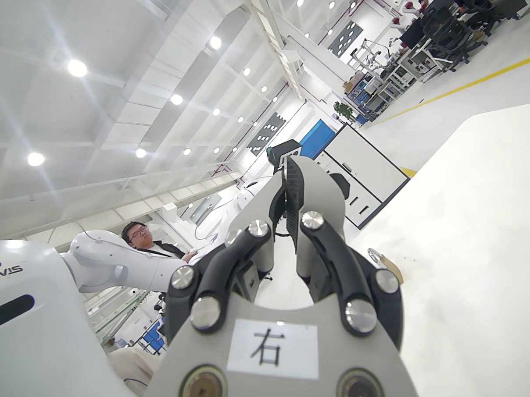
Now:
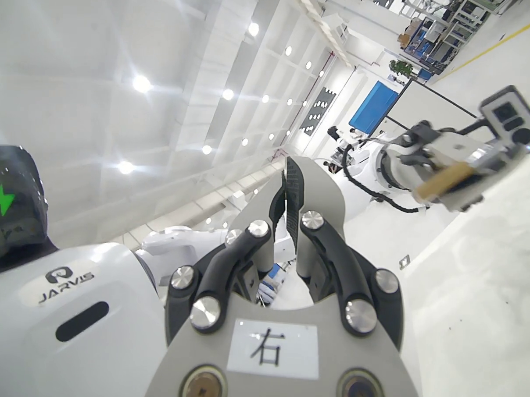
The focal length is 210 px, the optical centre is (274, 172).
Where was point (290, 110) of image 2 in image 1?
[239, 127]
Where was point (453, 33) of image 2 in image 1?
[386, 89]
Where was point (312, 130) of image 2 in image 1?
[259, 150]
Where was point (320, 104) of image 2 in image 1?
[270, 127]
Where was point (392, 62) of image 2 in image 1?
[337, 103]
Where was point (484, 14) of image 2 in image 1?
[411, 79]
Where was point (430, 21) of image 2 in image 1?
[370, 76]
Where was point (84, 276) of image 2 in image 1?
[13, 268]
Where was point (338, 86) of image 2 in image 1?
[288, 114]
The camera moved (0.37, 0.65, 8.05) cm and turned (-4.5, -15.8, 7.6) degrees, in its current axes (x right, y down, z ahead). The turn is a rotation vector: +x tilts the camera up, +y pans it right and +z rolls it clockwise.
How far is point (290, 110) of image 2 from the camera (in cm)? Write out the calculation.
Match in image 1: (239, 127)
Lens distortion: small
Without the rotation = (239, 127) rotated by (4.5, 15.8, -7.6) degrees = (290, 111)
Disparity in y = 111 - 110 = 1 px, too small to triangulate
Depth ~ 682.6 cm
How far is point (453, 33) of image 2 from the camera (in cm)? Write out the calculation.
Match in image 1: (386, 89)
Lens distortion: too large to triangulate
Depth ~ 457.9 cm
